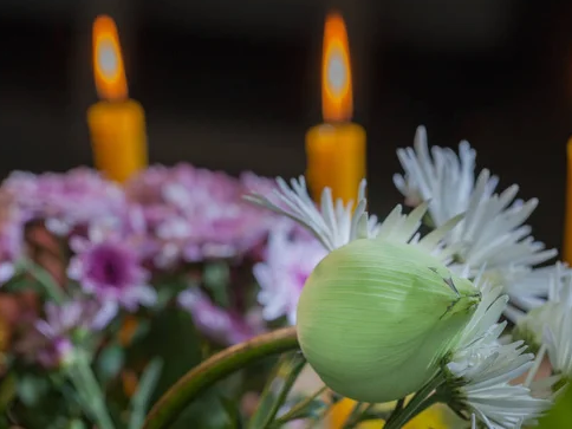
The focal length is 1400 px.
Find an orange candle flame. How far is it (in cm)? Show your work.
Location: (336, 72)
Edge pixels: (335, 13), (337, 121)
Size in pixels = sqrt((337 - 335)^2 + (121 - 13)^2) = 108 px
True size ≈ 3.4 cm
Depth = focal length * true size / size in pixels = 1400 * 3.4 / 108 = 44.1 cm
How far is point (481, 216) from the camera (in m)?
0.271
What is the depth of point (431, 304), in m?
0.237
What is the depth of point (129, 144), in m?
0.427
